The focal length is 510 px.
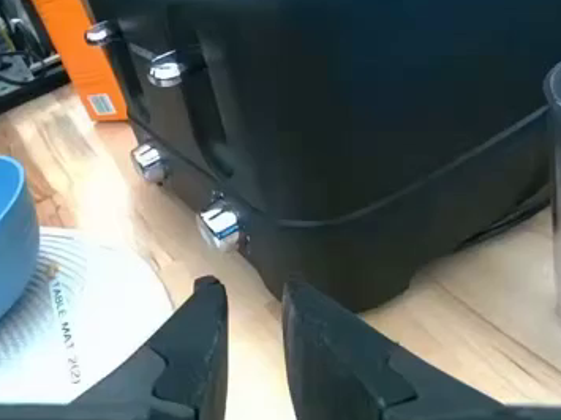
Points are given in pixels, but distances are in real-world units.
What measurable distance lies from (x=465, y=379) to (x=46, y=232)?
0.30 metres

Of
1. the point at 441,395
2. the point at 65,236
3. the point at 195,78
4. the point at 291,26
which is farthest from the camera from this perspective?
the point at 65,236

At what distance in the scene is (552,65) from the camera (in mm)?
265

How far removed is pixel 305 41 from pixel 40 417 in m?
0.17

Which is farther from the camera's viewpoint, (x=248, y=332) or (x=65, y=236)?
(x=65, y=236)

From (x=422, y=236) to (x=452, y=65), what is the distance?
8.1cm

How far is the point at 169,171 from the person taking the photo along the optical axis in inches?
13.57

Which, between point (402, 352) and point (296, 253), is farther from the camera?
point (296, 253)

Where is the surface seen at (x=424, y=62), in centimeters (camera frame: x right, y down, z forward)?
(5.7, -6.0, 21.8)

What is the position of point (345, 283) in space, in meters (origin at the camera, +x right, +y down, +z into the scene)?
(0.030, 0.035, 0.251)

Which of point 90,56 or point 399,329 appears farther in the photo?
point 90,56

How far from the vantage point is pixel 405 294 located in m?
0.27

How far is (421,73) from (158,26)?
0.406 feet

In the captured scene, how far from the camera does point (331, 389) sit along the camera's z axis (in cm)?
7.6

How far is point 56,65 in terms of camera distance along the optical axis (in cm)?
70.6

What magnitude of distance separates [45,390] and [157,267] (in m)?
0.10

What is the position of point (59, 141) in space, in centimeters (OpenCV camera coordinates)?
(-24.3, -7.6, 53.4)

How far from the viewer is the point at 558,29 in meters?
0.26

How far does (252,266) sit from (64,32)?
12.15 inches

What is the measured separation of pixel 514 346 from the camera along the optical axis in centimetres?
23.8

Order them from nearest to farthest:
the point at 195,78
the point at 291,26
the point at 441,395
1. the point at 441,395
2. the point at 291,26
3. the point at 195,78

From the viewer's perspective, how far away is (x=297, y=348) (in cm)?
9.0

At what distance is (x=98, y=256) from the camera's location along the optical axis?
34.2cm
